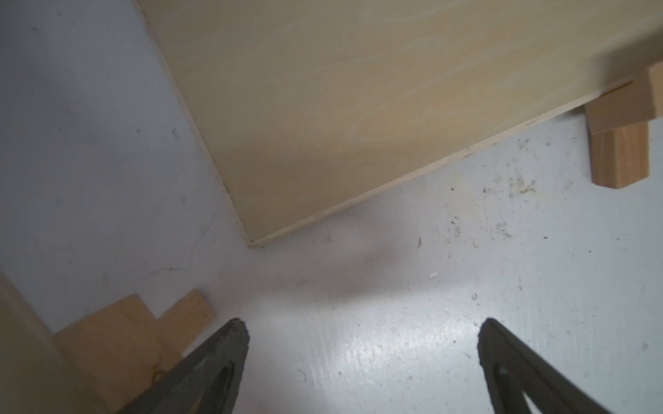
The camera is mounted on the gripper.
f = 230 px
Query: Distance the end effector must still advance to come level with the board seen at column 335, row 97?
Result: 7.8cm
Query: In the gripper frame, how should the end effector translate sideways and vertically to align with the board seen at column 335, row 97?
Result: left 0.5cm, up 8.5cm
